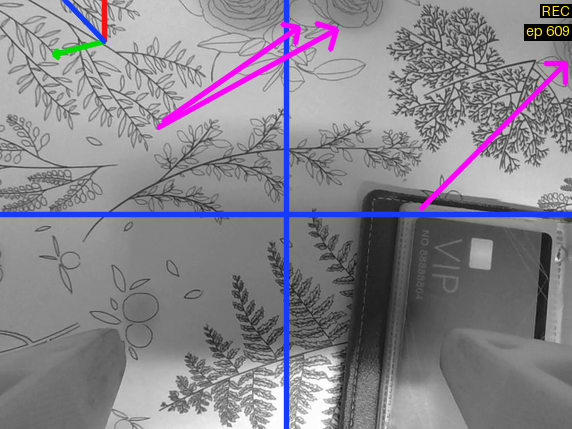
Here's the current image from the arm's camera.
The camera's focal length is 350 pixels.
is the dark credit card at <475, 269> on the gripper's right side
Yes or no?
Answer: Yes.
